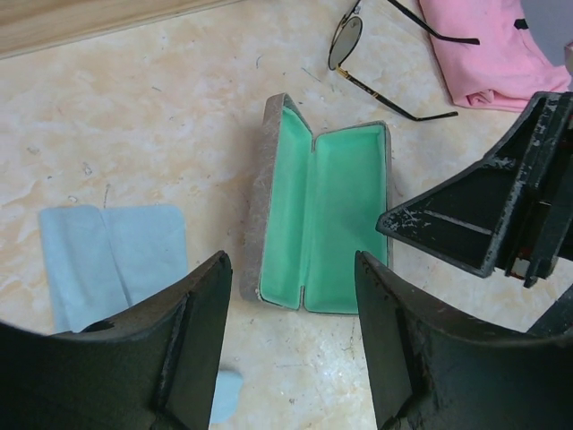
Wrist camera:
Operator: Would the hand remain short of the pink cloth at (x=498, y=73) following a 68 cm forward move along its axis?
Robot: No.
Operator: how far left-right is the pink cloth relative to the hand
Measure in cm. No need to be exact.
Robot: Maybe 25 cm to the right.
